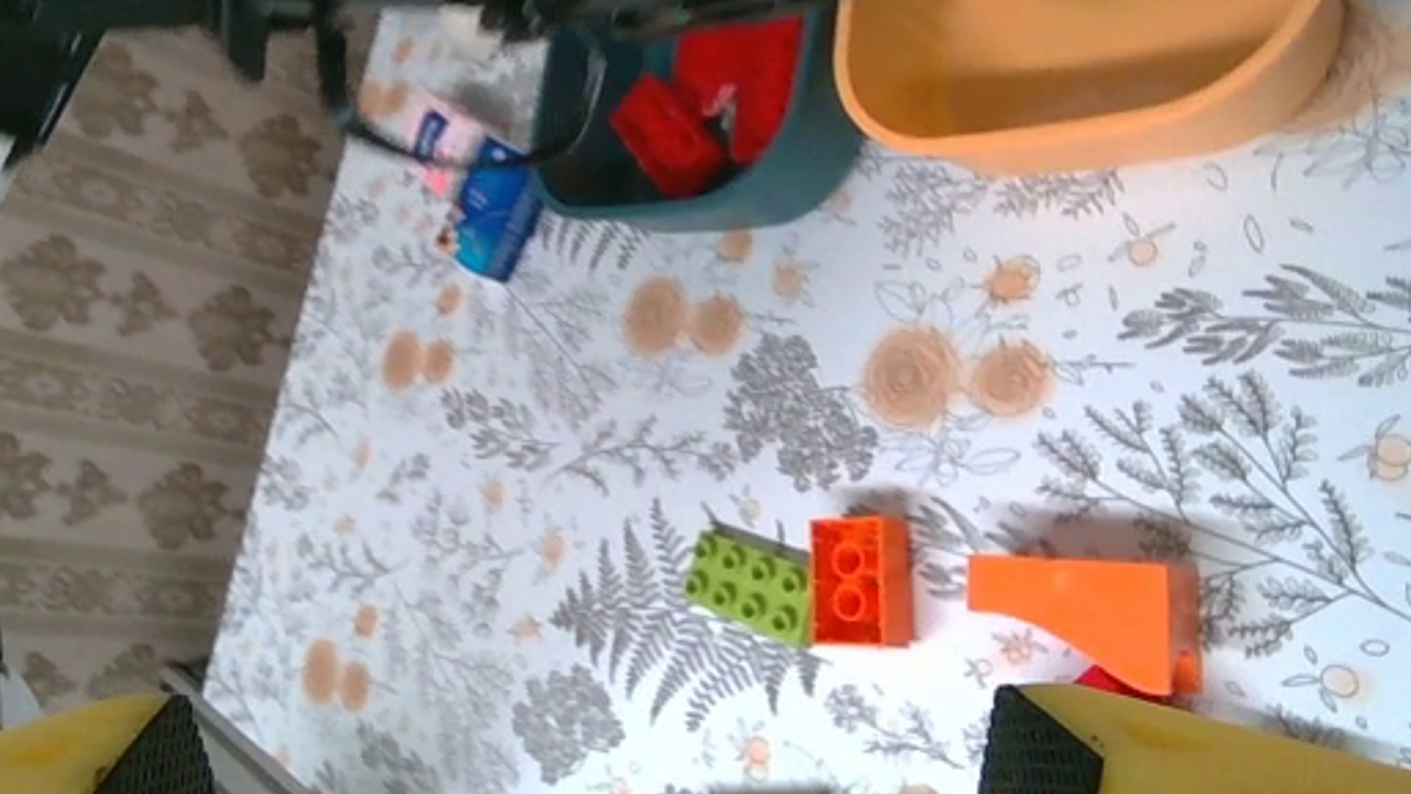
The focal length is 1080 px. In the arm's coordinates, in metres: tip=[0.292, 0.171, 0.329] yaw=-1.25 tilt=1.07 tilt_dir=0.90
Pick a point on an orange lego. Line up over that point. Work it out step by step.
Orange lego: pixel (860, 553)
Spot straight below the gripper: (1370, 745)
Error right in the image ~ -0.142 m
Error up in the image ~ 0.073 m
Image right, in the arm's axes = (cos(yaw), sin(yaw)) = (cos(-1.25), sin(-1.25)) = (0.315, -0.949)
Image up, in the arm's axes = (-sin(yaw), cos(yaw)) = (0.949, 0.315)
Move = error right * image right + error up * image up = -0.142 * (0.315, -0.949) + 0.073 * (0.949, 0.315) = (0.025, 0.158) m
Goal = tip + move = (0.292, 0.171) + (0.025, 0.158) = (0.317, 0.329) m
Length of the move = sqrt(0.025**2 + 0.158**2) = 0.160 m
Lined up before moving (within 0.02 m)? 0.160 >= 0.02, so no
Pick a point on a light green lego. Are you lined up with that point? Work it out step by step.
Light green lego: pixel (745, 581)
Spot straight below the gripper: (1370, 745)
Error right in the image ~ -0.205 m
Error up in the image ~ 0.071 m
Image right, in the arm's axes = (cos(yaw), sin(yaw)) = (cos(-1.25), sin(-1.25)) = (0.315, -0.949)
Image up, in the arm's axes = (-sin(yaw), cos(yaw)) = (0.949, 0.315)
Move = error right * image right + error up * image up = -0.205 * (0.315, -0.949) + 0.071 * (0.949, 0.315) = (0.003, 0.217) m
Goal = tip + move = (0.292, 0.171) + (0.003, 0.217) = (0.295, 0.388) m
Length of the move = sqrt(0.003**2 + 0.217**2) = 0.217 m
Lined up (within 0.02 m)? 0.217 >= 0.02, so no
